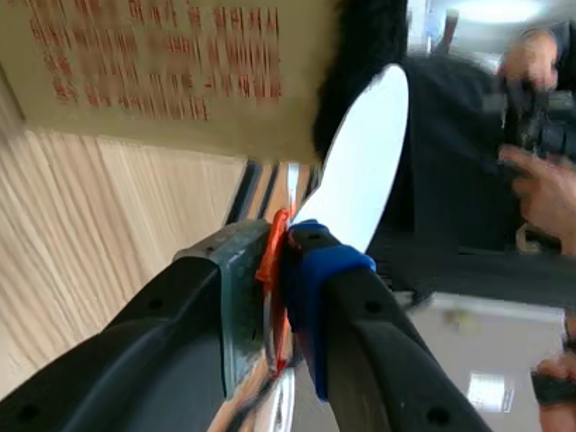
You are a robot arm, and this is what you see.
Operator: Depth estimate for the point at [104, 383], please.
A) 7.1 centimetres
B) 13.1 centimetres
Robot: A
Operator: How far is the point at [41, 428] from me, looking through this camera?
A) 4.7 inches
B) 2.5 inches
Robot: B
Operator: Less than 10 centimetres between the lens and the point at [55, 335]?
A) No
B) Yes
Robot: A
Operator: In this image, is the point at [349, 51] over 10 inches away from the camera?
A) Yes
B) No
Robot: B
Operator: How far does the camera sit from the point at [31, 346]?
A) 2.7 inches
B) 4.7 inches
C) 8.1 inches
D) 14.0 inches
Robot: C
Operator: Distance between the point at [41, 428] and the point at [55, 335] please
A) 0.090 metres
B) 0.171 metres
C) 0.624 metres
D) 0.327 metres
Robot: B
